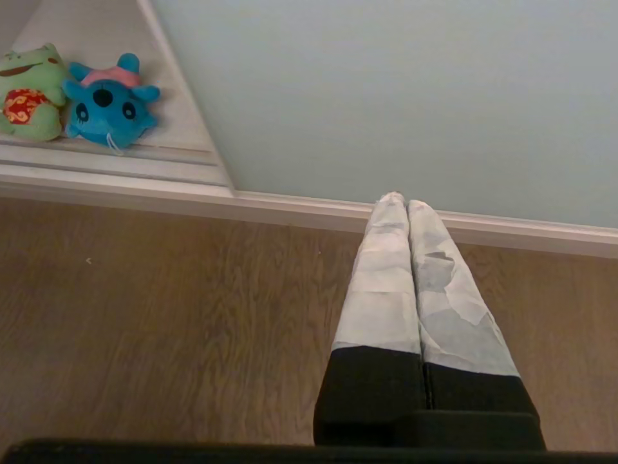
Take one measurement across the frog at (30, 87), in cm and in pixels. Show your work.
Real size ≈ 17.6 cm
Opposite edges: (17, 136), (43, 45)
Size in pixels = √((43 - 17)² + (136 - 45)²) = 95 px
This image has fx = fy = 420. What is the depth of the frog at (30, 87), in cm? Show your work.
Depth = focal length × real size / size in pixels = 420 × 17.6 / 95 = 77.8 cm
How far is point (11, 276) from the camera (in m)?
0.727
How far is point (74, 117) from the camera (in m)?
0.685
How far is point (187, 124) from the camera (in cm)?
78.4
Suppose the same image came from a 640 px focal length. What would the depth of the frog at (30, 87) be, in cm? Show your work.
Depth = focal length × real size / size in pixels = 640 × 17.6 / 95 = 118.6 cm
